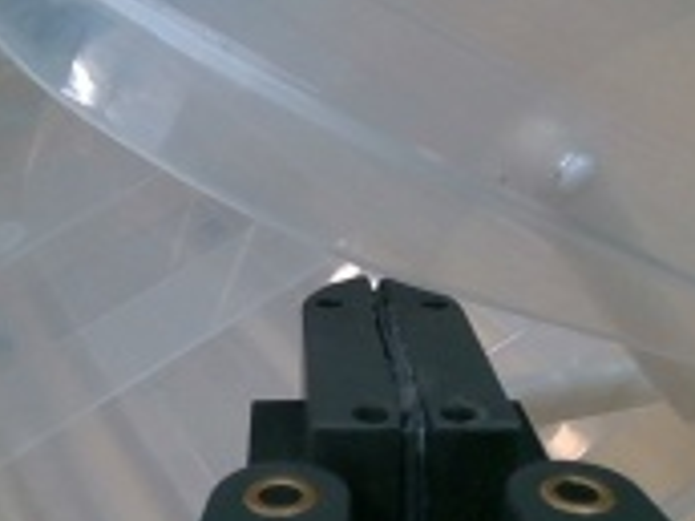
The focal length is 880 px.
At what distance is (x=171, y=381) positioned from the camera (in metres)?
0.38

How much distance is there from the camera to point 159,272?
0.43m

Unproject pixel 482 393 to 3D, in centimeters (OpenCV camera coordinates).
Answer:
(1.3, 1.3, 8.5)

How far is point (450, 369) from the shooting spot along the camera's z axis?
0.294ft

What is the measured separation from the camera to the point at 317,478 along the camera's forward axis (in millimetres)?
71

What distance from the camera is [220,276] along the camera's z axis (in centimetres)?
41.9

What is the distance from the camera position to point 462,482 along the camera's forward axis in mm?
78

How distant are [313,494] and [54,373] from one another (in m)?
0.34

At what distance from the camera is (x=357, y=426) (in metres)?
0.08

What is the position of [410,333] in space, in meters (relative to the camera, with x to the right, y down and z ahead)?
(0.007, 0.008, 0.099)

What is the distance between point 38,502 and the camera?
33.9 cm

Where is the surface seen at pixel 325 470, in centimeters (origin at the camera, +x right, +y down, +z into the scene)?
(-0.2, 1.9, 7.8)

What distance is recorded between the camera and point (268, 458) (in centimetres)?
8.6
